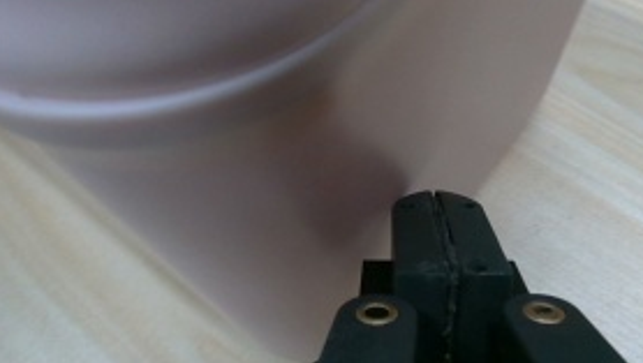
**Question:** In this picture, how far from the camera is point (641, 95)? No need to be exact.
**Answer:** 19 centimeters, roughly.

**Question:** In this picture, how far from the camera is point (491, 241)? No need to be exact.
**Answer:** 9 centimeters, roughly.

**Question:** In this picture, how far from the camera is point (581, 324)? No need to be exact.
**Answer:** 7 centimeters, roughly.

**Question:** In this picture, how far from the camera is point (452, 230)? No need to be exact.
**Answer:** 9 centimeters, roughly.

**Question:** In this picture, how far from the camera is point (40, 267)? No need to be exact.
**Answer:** 18 centimeters, roughly.

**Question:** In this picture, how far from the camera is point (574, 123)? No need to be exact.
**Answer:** 19 centimeters, roughly.

